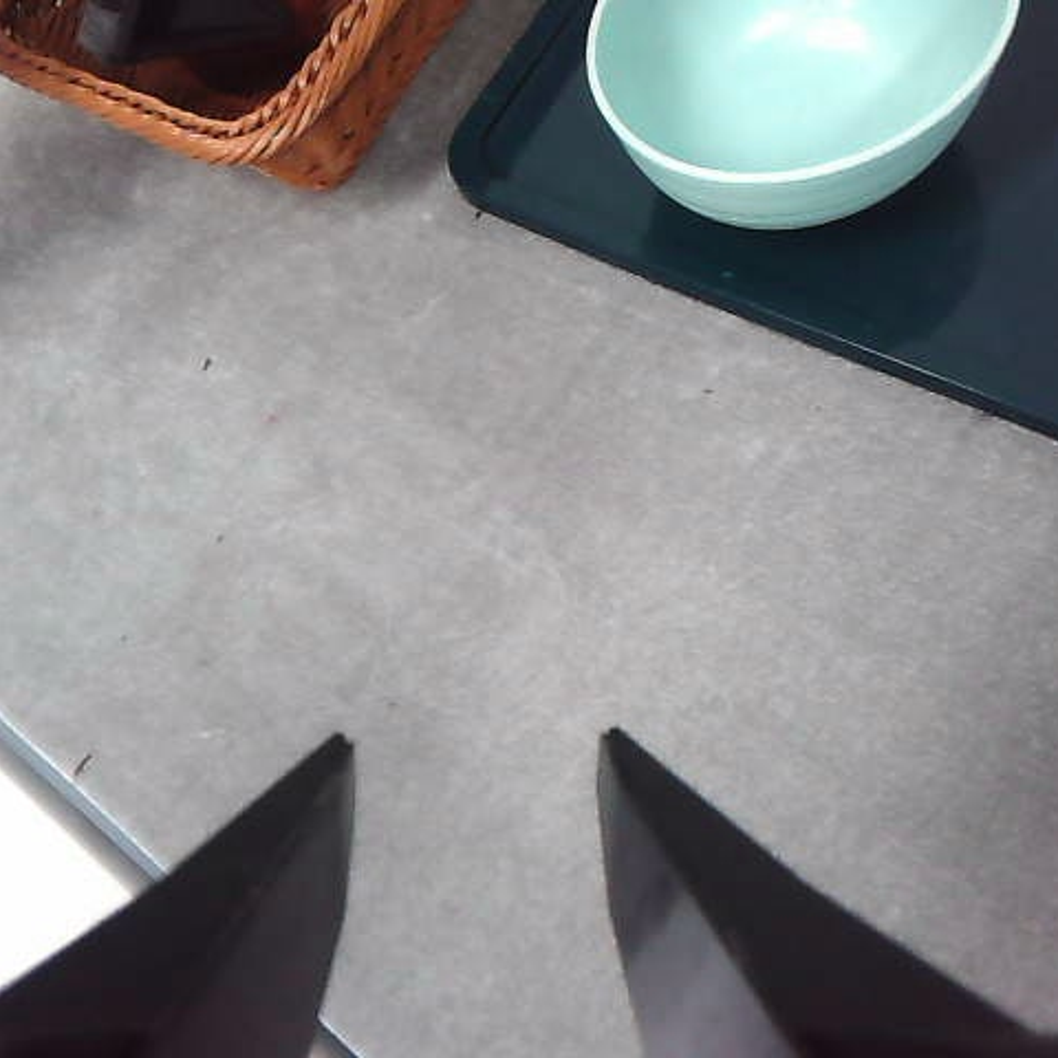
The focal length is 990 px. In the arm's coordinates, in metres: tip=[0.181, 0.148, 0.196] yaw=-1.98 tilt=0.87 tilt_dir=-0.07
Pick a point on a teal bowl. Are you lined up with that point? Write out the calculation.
Teal bowl: at (765, 111)
Where the gripper would land, going straight down: (706, 890)
Offset right in the picture ≈ 0.047 m
Offset up in the picture ≈ 0.249 m
Picture right, in the arm's axes = (cos(yaw), sin(yaw)) = (cos(-1.98), sin(-1.98)) = (-0.398, -0.917)
Picture up, in the arm's axes = (-sin(yaw), cos(yaw)) = (0.917, -0.398)
Move = offset right × picture right + offset up × picture up = 0.047 × (-0.398, -0.917) + 0.249 × (0.917, -0.398) = (0.210, -0.142) m
New position = tip + move = (0.181, 0.148) + (0.210, -0.142) = (0.391, 0.006) m
Length of the move = √(0.210² + (-0.142)²) = 0.254 m
Lined up (within 0.02 m)? 0.254 ≥ 0.02, so no
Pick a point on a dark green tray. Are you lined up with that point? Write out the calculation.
Dark green tray: at (999, 285)
Where the gripper would land, going straight down: (706, 890)
Offset right in the picture ≈ 0.104 m
Offset up in the picture ≈ 0.168 m
Picture right, in the arm's axes = (cos(yaw), sin(yaw)) = (cos(-1.98), sin(-1.98)) = (-0.398, -0.917)
Picture up, in the arm's axes = (-sin(yaw), cos(yaw)) = (0.917, -0.398)
Move = offset right × picture right + offset up × picture up = 0.104 × (-0.398, -0.917) + 0.168 × (0.917, -0.398) = (0.113, -0.162) m
New position = tip + move = (0.181, 0.148) + (0.113, -0.162) = (0.294, -0.014) m
Length of the move = √(0.113² + (-0.162)²) = 0.198 m
Lined up (within 0.02 m)? 0.198 ≥ 0.02, so no
